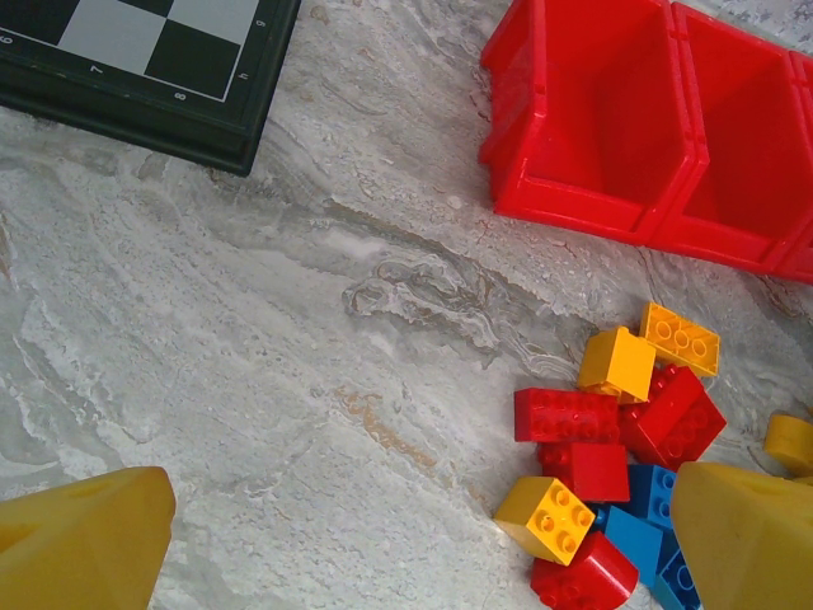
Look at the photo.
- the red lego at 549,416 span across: 1.2 inches
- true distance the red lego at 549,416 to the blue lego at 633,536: 3.1 inches
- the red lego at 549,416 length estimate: 2.6 inches
